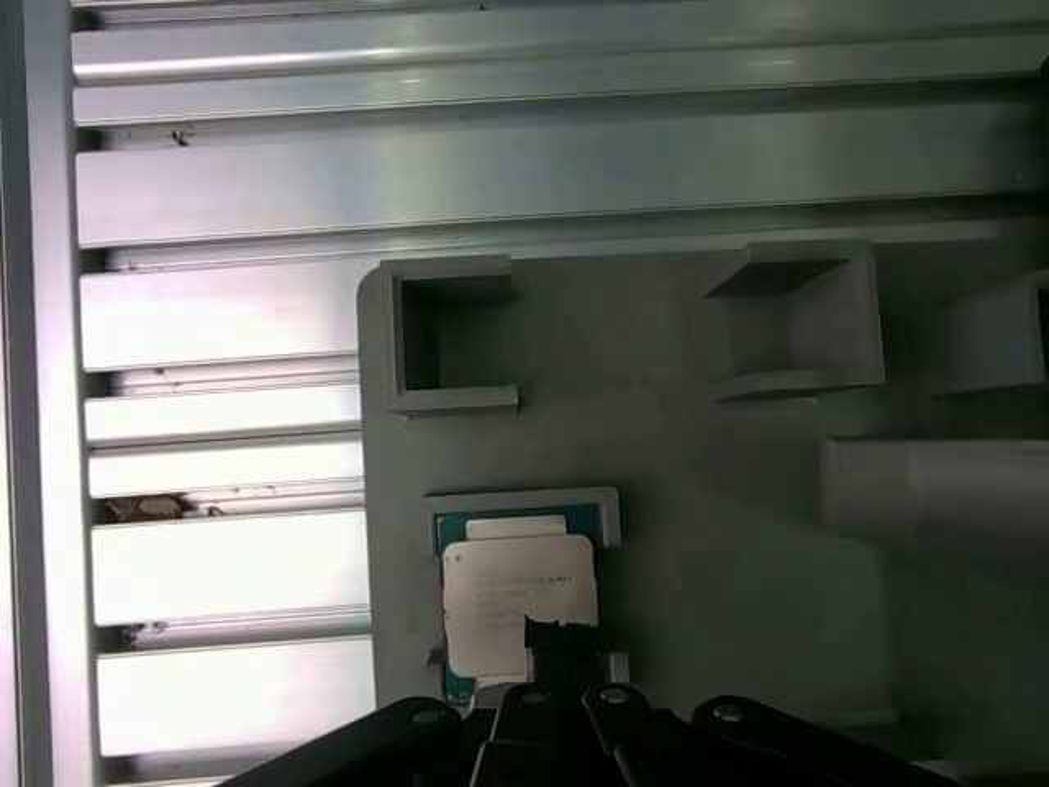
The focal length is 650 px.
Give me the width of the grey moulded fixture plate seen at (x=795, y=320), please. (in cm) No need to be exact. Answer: 5 centimeters
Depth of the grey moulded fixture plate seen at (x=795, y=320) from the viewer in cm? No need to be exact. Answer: 20 centimeters
